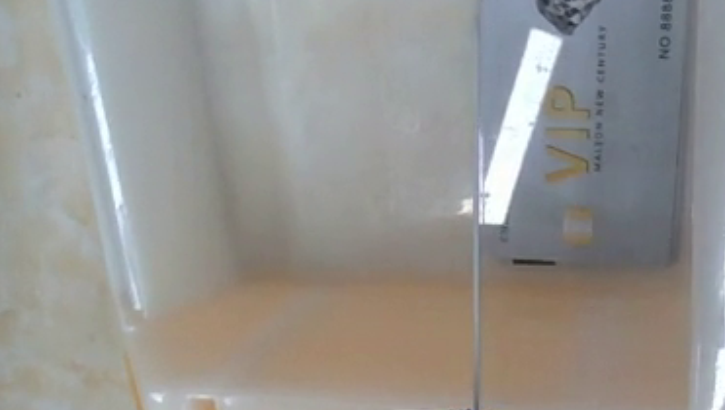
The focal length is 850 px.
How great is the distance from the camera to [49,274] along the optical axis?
1.041 feet

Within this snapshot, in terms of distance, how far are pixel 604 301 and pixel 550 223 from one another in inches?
1.11

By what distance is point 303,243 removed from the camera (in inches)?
10.82

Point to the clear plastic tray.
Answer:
(108, 131)

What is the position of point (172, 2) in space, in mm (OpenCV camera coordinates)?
(-52, -56, 260)

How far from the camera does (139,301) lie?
251 mm

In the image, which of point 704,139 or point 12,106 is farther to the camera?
point 12,106

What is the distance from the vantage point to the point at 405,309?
244 mm

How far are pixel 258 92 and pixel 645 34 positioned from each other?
0.115m

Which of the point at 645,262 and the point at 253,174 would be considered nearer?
the point at 645,262

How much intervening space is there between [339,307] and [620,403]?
0.100 meters

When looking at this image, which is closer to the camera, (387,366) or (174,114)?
(387,366)

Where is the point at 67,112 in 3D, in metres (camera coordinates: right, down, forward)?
(-0.093, -0.028, 0.295)

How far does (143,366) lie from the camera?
225 mm

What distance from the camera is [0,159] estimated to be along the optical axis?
12.23 inches

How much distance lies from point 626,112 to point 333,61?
0.283 feet

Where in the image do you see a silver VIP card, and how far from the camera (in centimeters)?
(587, 112), 22.9 centimeters

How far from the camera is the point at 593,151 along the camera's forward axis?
0.231m

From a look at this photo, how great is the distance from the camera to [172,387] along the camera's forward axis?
0.213m
